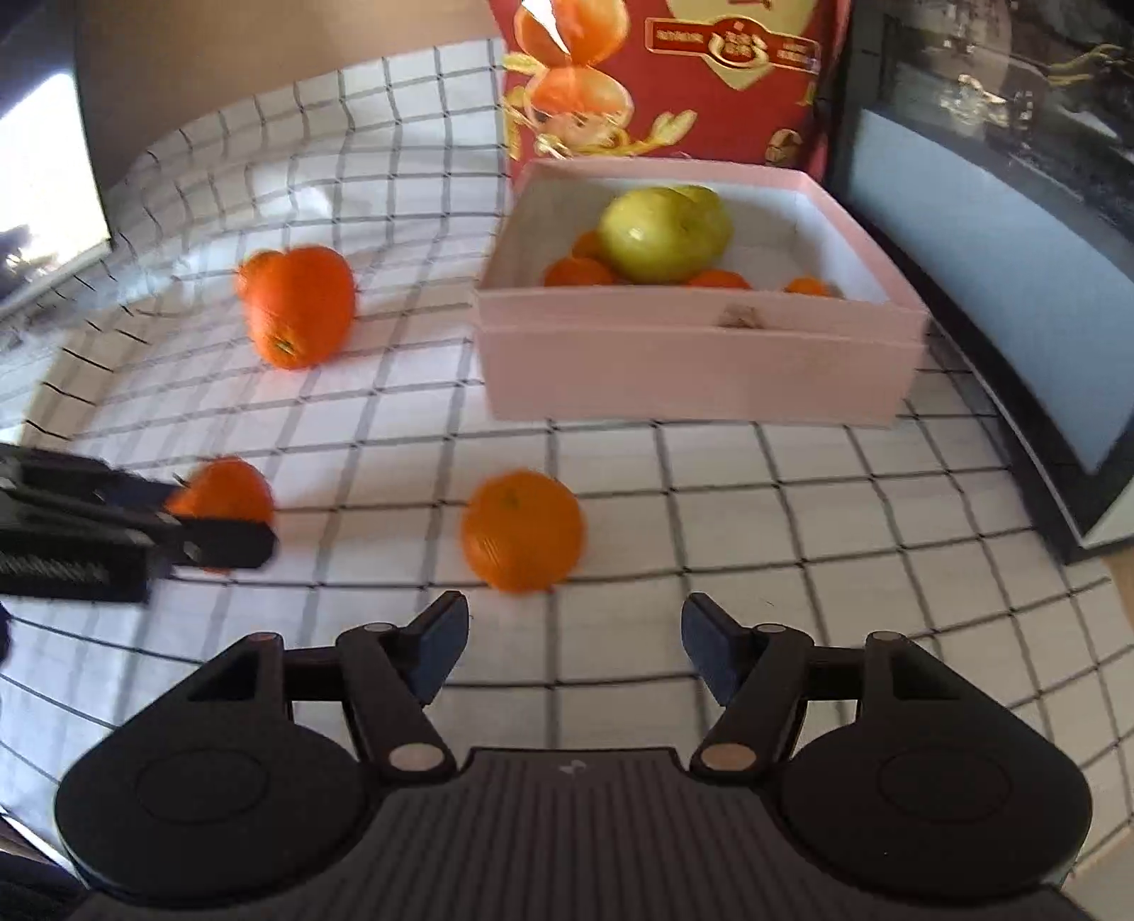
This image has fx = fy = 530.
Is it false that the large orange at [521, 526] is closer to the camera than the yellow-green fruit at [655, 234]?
no
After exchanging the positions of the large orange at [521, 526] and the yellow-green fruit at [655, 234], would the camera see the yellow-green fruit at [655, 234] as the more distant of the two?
no
